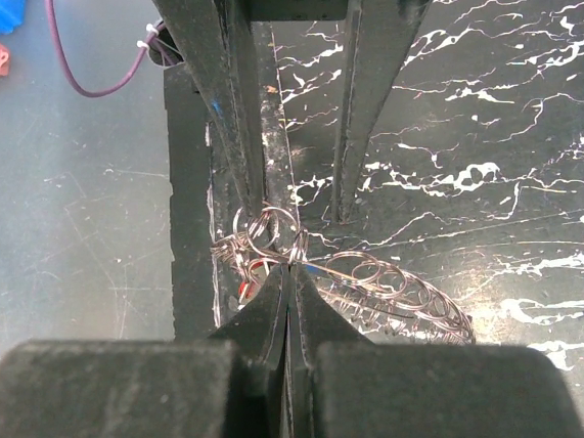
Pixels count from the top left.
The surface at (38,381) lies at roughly 3 centimeters from the camera.
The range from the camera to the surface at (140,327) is 45 centimeters.
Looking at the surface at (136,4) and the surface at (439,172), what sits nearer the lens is the surface at (439,172).
